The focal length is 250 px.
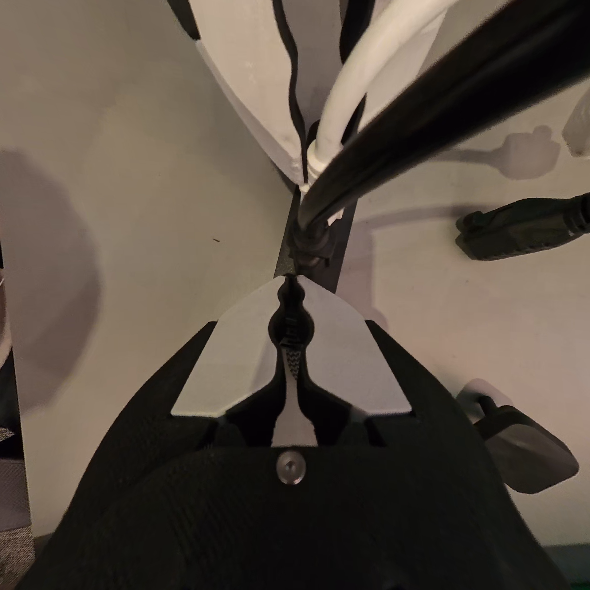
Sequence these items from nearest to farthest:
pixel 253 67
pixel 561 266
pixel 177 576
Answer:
pixel 177 576 → pixel 253 67 → pixel 561 266

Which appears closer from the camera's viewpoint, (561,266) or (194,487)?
(194,487)

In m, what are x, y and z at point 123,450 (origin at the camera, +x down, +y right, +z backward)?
(0.036, -0.039, -0.057)

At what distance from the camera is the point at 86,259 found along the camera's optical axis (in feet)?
0.585

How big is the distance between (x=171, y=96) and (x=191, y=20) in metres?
0.147

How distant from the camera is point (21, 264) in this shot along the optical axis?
18.0cm

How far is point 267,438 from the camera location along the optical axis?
168mm

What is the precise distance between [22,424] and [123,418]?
0.201 metres

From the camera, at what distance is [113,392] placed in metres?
0.176

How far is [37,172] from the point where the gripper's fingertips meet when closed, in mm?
208

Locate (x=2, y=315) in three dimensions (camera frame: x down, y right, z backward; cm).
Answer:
(2.2, -30.8, -26.1)

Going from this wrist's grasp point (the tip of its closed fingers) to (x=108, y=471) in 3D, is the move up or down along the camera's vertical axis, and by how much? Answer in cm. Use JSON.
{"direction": "down", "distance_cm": 4.4}

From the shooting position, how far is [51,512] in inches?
6.92

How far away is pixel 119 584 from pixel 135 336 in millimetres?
164

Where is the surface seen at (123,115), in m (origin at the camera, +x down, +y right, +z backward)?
(-0.130, -0.123, -0.178)

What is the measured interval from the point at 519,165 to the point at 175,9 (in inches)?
8.15

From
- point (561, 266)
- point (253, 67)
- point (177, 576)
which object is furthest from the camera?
point (561, 266)

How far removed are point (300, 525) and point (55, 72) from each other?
0.990ft

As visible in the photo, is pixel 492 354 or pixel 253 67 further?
pixel 492 354

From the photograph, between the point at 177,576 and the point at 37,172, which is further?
the point at 37,172

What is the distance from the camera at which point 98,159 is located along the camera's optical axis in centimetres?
17.9

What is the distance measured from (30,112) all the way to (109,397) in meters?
0.216

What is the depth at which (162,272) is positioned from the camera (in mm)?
176

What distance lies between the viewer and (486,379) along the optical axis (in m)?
0.164

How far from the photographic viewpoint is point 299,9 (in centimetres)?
17.3

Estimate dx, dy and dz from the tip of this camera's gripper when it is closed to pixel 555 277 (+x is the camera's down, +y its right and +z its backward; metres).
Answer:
(-0.006, 0.172, -0.017)

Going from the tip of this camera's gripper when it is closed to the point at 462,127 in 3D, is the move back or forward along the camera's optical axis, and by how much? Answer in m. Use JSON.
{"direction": "back", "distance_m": 0.112}
